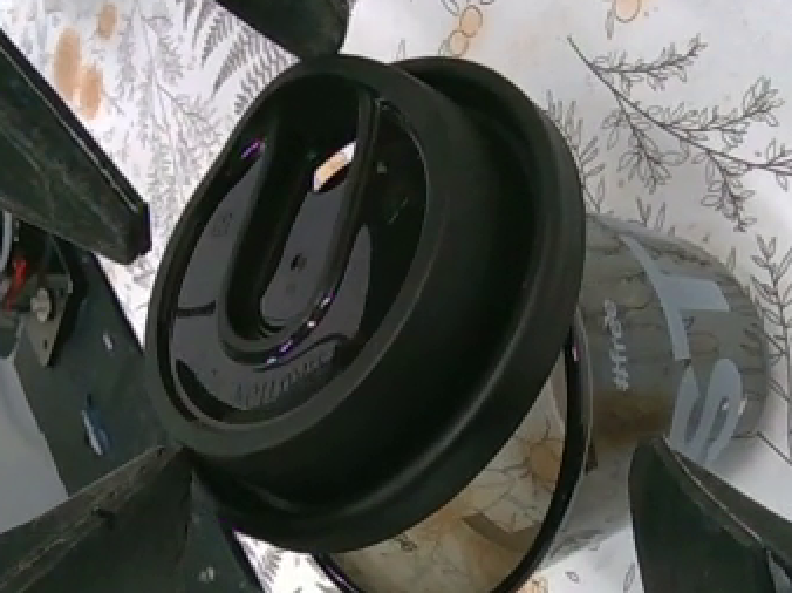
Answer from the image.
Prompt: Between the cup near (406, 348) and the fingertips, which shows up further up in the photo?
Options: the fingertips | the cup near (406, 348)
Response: the cup near (406, 348)

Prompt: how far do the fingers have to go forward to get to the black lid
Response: 0.7 cm

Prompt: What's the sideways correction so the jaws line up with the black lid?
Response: Left: 0.7 cm

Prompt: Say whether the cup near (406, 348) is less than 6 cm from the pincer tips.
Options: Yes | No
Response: Yes

